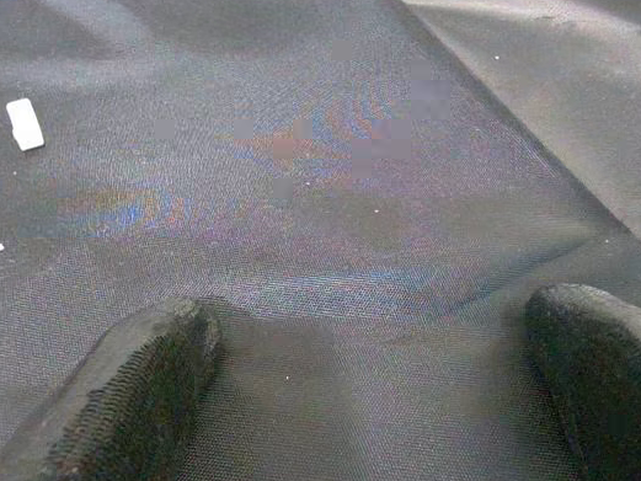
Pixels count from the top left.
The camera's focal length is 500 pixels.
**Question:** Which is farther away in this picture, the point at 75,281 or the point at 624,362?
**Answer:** point at 75,281

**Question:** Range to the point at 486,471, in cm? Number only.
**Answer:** 8.5

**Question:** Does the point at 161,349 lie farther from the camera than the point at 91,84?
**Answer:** no

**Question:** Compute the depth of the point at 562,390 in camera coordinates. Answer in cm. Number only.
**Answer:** 8.5

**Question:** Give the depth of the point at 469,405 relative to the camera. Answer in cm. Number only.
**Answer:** 9.3

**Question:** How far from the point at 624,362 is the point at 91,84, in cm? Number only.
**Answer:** 15.8

